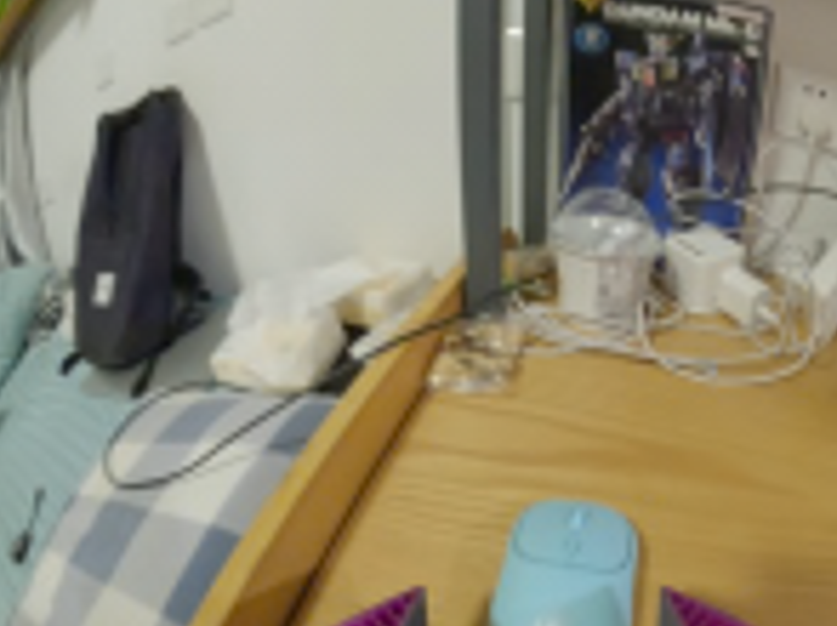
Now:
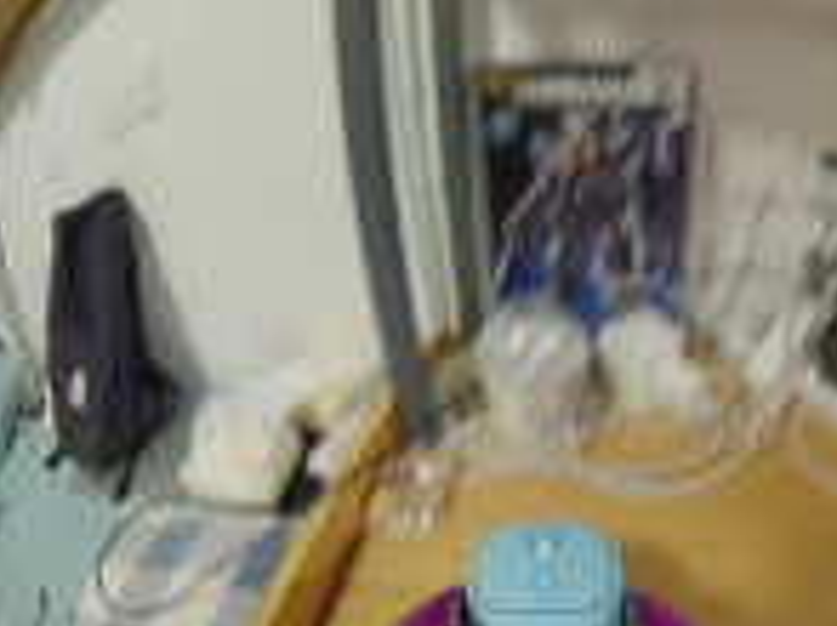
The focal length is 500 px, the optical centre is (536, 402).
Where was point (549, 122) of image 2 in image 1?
[634, 39]
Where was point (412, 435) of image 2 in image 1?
[476, 311]
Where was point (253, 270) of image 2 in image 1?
[308, 171]
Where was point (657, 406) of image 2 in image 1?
[720, 308]
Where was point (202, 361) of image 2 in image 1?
[240, 264]
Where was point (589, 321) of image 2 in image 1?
[659, 223]
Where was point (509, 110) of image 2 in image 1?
[598, 25]
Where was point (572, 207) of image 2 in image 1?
[651, 116]
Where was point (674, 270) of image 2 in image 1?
[738, 190]
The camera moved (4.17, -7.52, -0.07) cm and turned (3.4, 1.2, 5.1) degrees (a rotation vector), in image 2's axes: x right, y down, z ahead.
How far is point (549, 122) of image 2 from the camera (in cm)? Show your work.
In image 1: (634, 39)
Lens distortion: too large to triangulate
Depth by eye ≈ 37.7 cm
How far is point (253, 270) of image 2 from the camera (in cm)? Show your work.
In image 1: (308, 171)
Lens distortion: too large to triangulate
Depth by eye ≈ 62.2 cm
